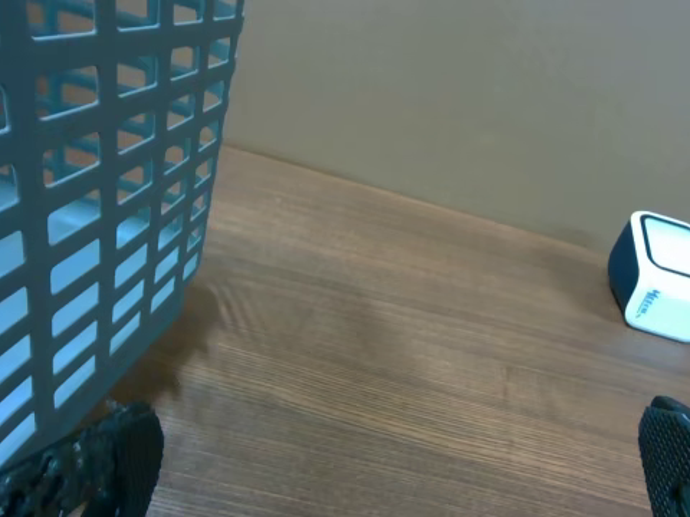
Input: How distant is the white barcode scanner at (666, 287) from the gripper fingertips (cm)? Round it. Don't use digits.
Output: forty-four centimetres
